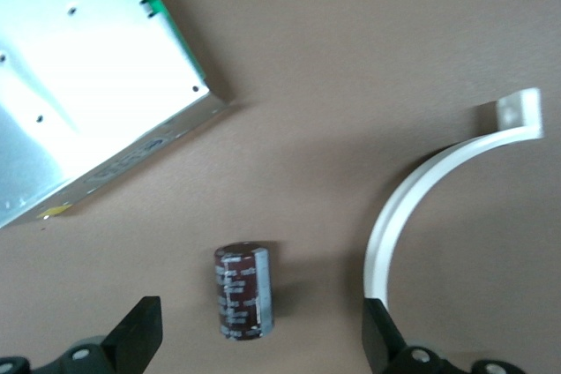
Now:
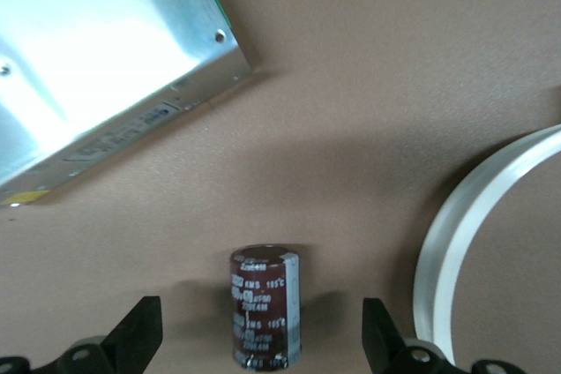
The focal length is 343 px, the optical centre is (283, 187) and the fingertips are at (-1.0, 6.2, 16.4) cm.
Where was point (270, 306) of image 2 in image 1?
[245, 289]
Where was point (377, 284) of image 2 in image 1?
[334, 271]
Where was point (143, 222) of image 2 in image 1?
[146, 227]
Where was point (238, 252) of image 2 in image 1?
[221, 249]
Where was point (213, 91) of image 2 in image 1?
[198, 122]
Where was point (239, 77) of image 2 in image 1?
[217, 110]
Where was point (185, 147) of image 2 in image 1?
[178, 167]
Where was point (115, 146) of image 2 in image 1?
[123, 169]
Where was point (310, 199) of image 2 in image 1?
[278, 205]
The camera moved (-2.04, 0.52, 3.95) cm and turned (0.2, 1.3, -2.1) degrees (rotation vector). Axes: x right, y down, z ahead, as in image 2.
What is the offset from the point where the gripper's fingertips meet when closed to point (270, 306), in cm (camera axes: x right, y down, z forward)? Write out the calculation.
Same point in image 1: (245, 289)
Lens distortion: small
Corrected for the turn = (245, 289) rotated by (-0.2, -1.3, 2.1) degrees = (233, 289)
Disparity in x = 233 - 270 = -37 px
Pixels from centre = 233 - 283 = -50 px
Depth = (focal length × move right - pixels from centre × move ahead) / disparity = (343 × (-2.04) - (-50) × 3.95) / (-37) = (-699.72 - (-197.5)) / (-37) = -502.22 / (-37) = 13.6 cm
Right of the camera = (x - centre x) × depth / focal length = (270 - 283) × 13.6 / 343 = -0.5 cm
Down from the camera = (y - centre y) × depth / focal length = (306 - 187) × 13.6 / 343 = 4.7 cm
From the fingertips = (right, down, depth) - fingertips = (-0.5, 4.7, 13.6) - (-1.0, 6.2, 16.4) = (0.5, -1.5, -2.8) cm
Between the fingers? maybe
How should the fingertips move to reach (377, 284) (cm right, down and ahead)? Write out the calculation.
Same point in image 1: (334, 271)
Lens distortion: small
Corrected for the turn = (334, 271) rotated by (-0.2, -1.3, 2.1) degrees = (323, 274)
Disparity in x = 323 - 377 = -54 px
Pixels from centre = 323 - 283 = 40 px
Depth = (focal length × move right - pixels from centre × move ahead) / disparity = (343 × (-2.04) - 40 × 3.95) / (-54) = (-699.72 - 158) / (-54) = -857.72 / (-54) = 15.9 cm
Right of the camera = (x - centre x) × depth / focal length = (377 - 283) × 15.9 / 343 = 4.4 cm
Down from the camera = (y - centre y) × depth / focal length = (284 - 187) × 15.9 / 343 = 4.5 cm
From the fingertips = (right, down, depth) - fingertips = (4.4, 4.5, 15.9) - (-1.0, 6.2, 16.4) = (5.4, -1.7, -0.5) cm
Between the fingers? no
